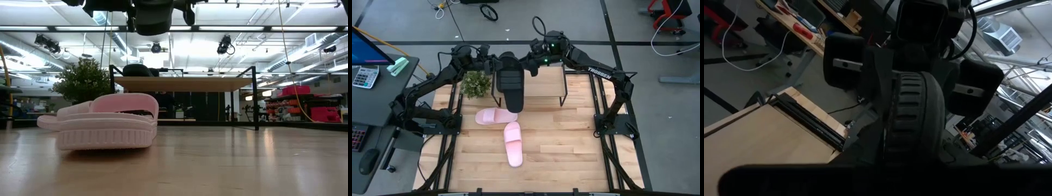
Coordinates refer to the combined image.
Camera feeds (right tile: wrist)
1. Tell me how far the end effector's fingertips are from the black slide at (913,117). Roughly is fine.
0.04 m
